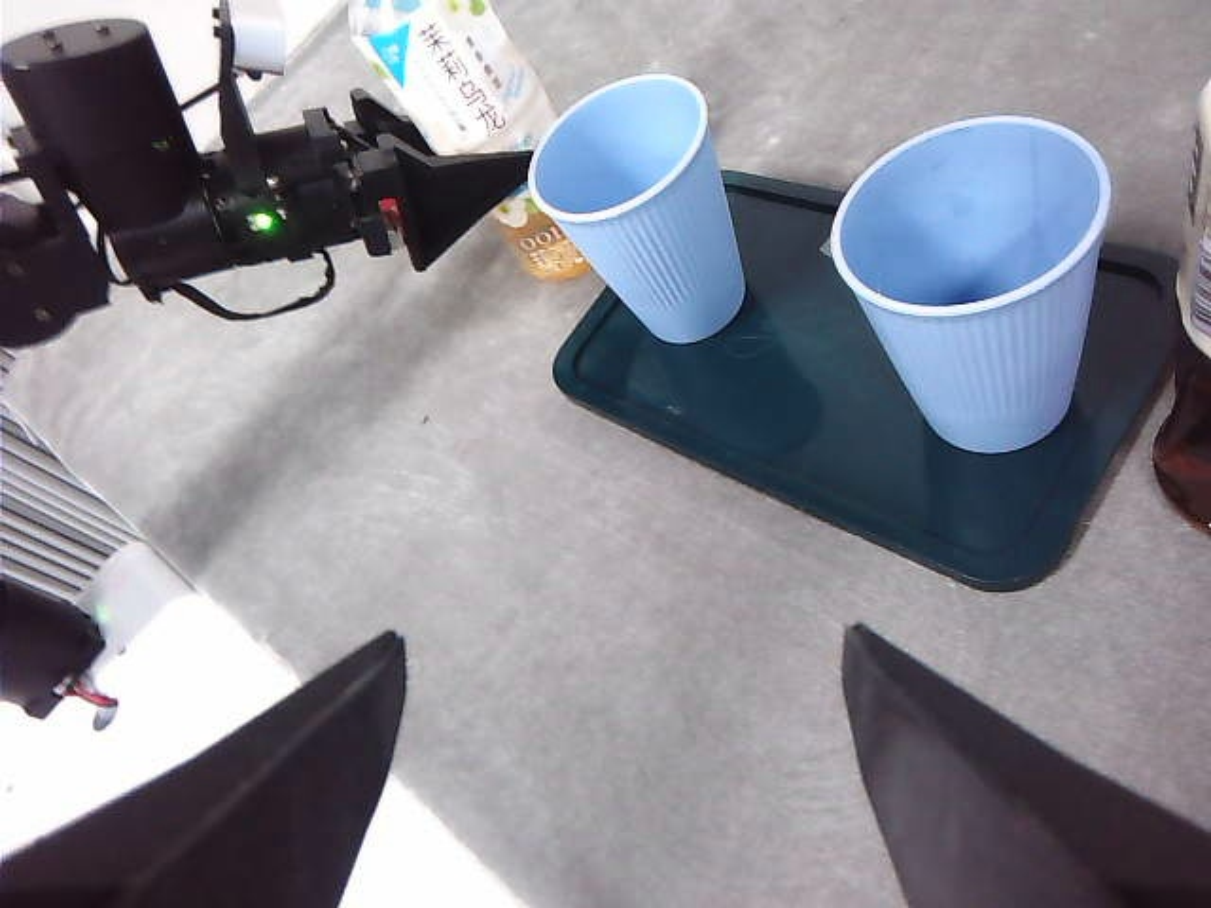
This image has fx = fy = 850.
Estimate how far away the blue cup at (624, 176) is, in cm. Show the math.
Physical size ≈ 12.1 cm
Endpoints: (605, 87), (660, 338)
Size in the image = sqrt((660 - 605)^2 + (338 - 87)^2) = 257 px
Distance from the camera = focal length * physical size / size in the image = 850 * 12.1 / 257 = 40.0 cm
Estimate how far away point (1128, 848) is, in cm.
7.0
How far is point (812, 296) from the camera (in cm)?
42.4
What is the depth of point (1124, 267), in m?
0.358
